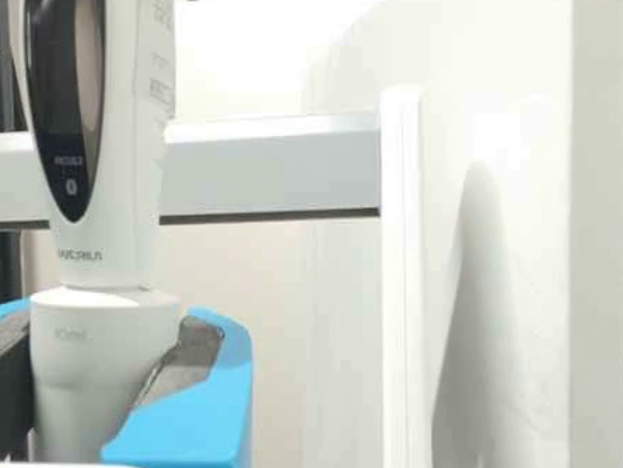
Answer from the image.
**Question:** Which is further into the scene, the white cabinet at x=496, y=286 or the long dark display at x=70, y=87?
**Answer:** the white cabinet

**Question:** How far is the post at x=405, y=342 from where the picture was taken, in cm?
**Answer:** 26.3 centimetres

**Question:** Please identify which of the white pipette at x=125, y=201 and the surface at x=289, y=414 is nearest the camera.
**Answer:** the white pipette at x=125, y=201

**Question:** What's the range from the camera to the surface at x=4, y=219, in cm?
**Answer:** 32.6 centimetres

